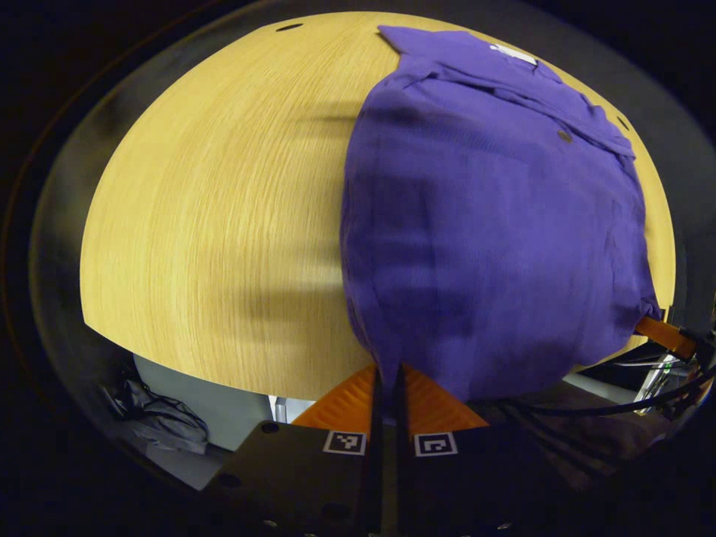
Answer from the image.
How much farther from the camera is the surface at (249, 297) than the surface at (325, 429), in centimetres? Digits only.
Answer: 10.1
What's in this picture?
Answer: A fisheye wrist view of a purple garment spread on a light wood table, with orange-tipped gripper fingers at its lower edge.
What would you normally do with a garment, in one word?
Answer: Wear
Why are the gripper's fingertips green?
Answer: They're orange, not green.
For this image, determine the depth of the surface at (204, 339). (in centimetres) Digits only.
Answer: 17.2
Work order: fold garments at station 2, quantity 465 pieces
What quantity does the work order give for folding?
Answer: The work order calls for 465 pieces.
